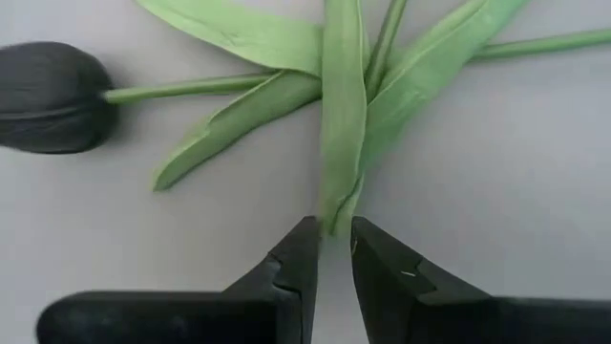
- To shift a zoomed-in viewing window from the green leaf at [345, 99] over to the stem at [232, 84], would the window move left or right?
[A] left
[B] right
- A
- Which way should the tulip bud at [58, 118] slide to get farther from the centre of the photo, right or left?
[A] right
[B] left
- B
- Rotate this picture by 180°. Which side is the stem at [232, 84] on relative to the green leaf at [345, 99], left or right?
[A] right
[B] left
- A
